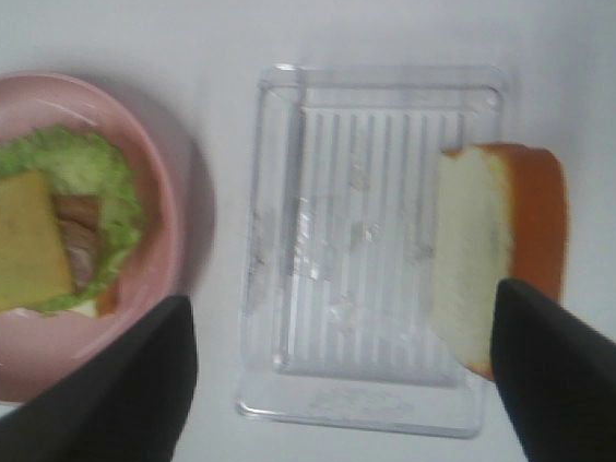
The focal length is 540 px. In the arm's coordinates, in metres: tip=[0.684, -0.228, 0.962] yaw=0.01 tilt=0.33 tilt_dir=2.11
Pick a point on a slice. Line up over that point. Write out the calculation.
Slice: at (25, 262)
Spot straight below the gripper: (385, 208)
Offset right in the image ≈ -0.211 m
Offset up in the image ≈ -0.032 m
Image right, in the arm's axes = (cos(yaw), sin(yaw)) = (cos(0.01), sin(0.01)) = (1.000, 0.010)
Image up, in the arm's axes = (-sin(yaw), cos(yaw)) = (-0.010, 1.000)
Move = offset right * image right + offset up * image up = -0.211 * (1.000, 0.010) + (-0.032) * (-0.010, 1.000) = (-0.211, -0.034) m
Target = tip + move = (0.684, -0.228) + (-0.211, -0.034) = (0.473, -0.262) m
Length of the move = sqrt((-0.211)^2 + (-0.034)^2) = 0.214 m
Lined up before moving (within 0.02 m)? 0.214 >= 0.02, so no
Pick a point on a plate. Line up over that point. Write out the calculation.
Plate: at (33, 350)
Spot straight below the gripper: (385, 208)
Offset right in the image ≈ -0.229 m
Offset up in the image ≈ -0.097 m
Image right, in the arm's axes = (cos(yaw), sin(yaw)) = (cos(0.01), sin(0.01)) = (1.000, 0.010)
Image up, in the arm's axes = (-sin(yaw), cos(yaw)) = (-0.010, 1.000)
Move = offset right * image right + offset up * image up = -0.229 * (1.000, 0.010) + (-0.097) * (-0.010, 1.000) = (-0.228, -0.099) m
Target = tip + move = (0.684, -0.228) + (-0.228, -0.099) = (0.456, -0.327) m
Length of the move = sqrt((-0.228)^2 + (-0.099)^2) = 0.249 m
Lined up before moving (within 0.02 m)? 0.249 >= 0.02, so no
